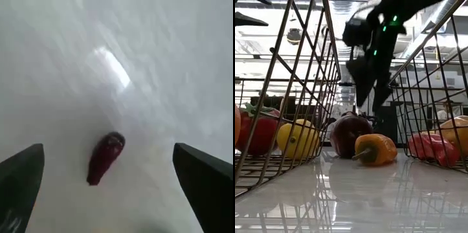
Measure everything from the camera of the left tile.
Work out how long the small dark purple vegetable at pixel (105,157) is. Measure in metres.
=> Roughly 0.056m at its longest.
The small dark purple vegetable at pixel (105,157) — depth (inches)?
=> Looks like 7.7in.
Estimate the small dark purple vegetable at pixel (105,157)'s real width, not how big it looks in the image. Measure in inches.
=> 0.9in wide.
